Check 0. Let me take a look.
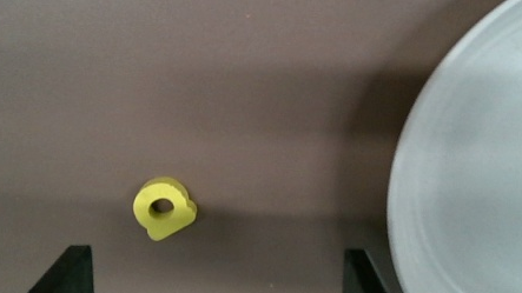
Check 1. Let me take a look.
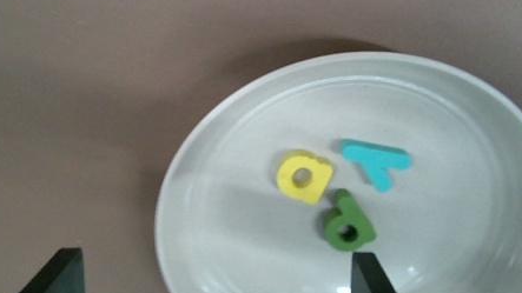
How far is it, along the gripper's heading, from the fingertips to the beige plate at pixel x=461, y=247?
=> Estimated 7.8 cm.
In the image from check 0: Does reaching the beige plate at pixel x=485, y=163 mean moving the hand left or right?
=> Right, as far as I can tell.
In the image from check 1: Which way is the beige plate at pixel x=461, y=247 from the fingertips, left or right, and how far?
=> Estimate: 12.6 cm right.
